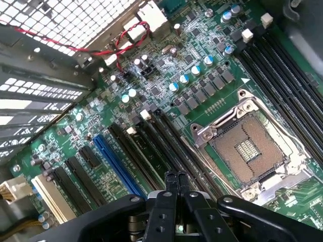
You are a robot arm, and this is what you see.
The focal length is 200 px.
(1) What depth would a depth sensor at the camera report for the empty processor socket at (250, 151)? Measure in mm.
Solution: 191mm
(2) Report the depth value at the spot at (251, 76). Measure in mm.
Solution: 189mm
(3) Where along the depth axis is the spot at (20, 191), counting from the camera? Measure in mm.
Solution: 214mm
(4) Give me the range from the camera to the spot at (214, 161). Measure in mm.
Solution: 197mm
(5) Let me know whether the spot at (96, 154) is farther from the camera than 100mm.
Solution: Yes
